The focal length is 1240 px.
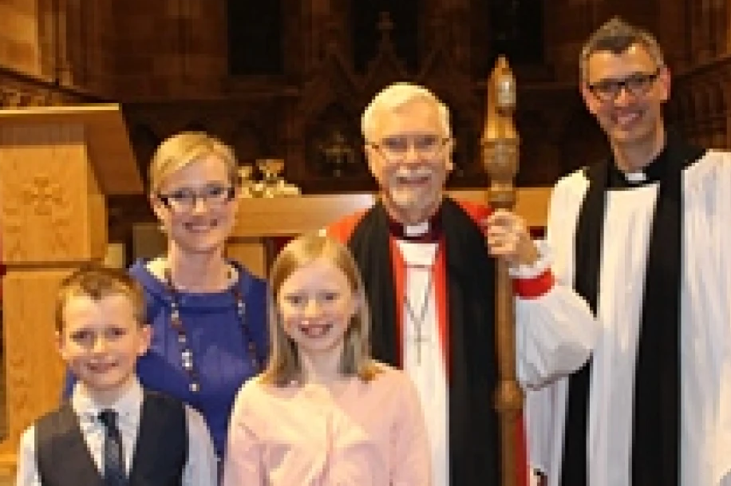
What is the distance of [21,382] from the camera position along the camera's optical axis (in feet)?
15.8

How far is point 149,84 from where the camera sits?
18.1m

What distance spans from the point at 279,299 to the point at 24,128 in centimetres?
268

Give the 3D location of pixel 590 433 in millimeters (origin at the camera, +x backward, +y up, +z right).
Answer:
(-2780, -427, 505)

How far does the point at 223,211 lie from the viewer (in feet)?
8.19

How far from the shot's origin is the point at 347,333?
240 centimetres

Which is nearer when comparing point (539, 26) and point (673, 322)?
point (673, 322)

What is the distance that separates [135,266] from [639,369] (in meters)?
1.13

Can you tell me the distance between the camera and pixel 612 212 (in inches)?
112

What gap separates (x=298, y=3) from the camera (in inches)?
718

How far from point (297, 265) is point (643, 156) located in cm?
89

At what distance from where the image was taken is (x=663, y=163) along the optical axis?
9.06ft

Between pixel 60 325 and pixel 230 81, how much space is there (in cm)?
1623

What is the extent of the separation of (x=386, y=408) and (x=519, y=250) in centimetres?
41

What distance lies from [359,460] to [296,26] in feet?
53.8

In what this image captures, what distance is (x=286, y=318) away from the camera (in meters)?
2.32

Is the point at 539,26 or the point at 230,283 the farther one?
the point at 539,26

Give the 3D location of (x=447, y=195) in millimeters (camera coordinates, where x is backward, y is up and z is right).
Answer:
(-2904, 110, 192)

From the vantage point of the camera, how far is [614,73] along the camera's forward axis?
2.57m

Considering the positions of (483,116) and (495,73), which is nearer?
(495,73)

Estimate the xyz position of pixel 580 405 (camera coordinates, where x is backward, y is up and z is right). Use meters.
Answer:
(-2.81, -0.37, 0.49)
